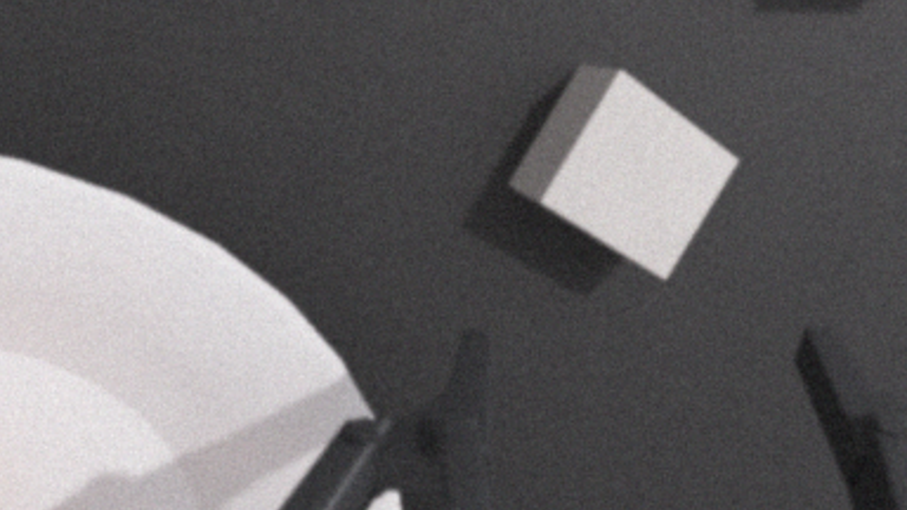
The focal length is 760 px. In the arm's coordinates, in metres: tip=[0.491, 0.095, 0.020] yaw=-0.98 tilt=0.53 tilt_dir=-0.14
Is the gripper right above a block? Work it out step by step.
Block: pixel (624, 168)
Going straight down, the gripper lands at: (526, 260)
Error right in the picture: about 0.016 m
Error up in the picture: about 0.026 m
Picture right, in the arm's axes = (cos(yaw), sin(yaw)) = (cos(-0.98), sin(-0.98)) = (0.557, -0.830)
Picture up, in the arm's axes = (-sin(yaw), cos(yaw)) = (0.830, 0.557)
Move = error right * picture right + error up * picture up = 0.016 * (0.557, -0.830) + 0.026 * (0.830, 0.557) = (0.030, 0.001) m
Target = tip + move = (0.491, 0.095) + (0.030, 0.001) = (0.521, 0.096) m
Distance to move = sqrt(0.030^2 + 0.001^2) = 0.030 m
Lined up (within 0.02 m)? 0.030 >= 0.02, so no
